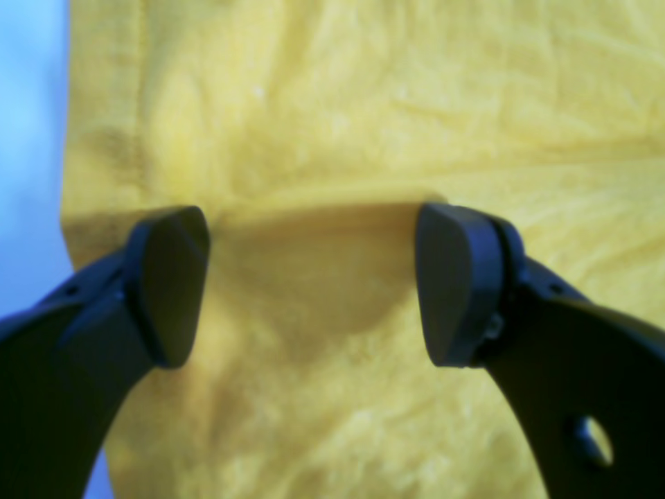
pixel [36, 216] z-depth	12.1 cm
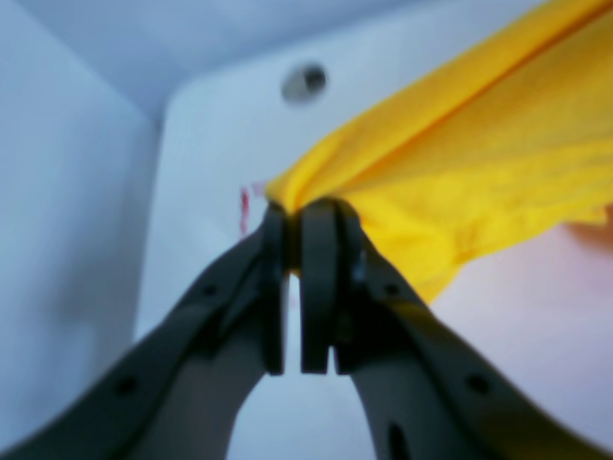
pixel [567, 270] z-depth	32.7 cm
